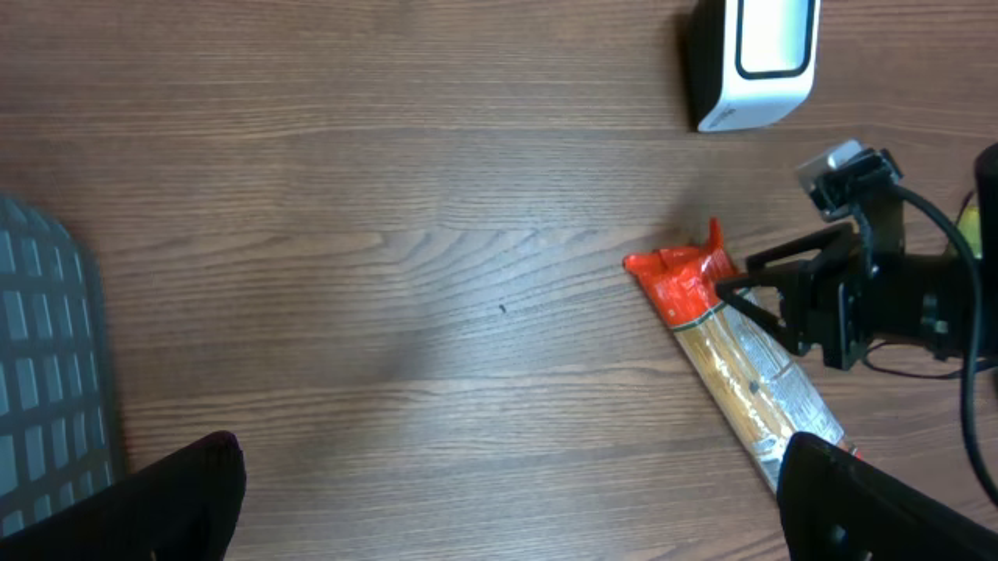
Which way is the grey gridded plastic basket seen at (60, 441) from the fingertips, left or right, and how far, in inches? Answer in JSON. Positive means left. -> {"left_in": 9.8}
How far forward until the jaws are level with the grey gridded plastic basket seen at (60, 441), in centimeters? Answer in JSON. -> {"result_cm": 14.3}
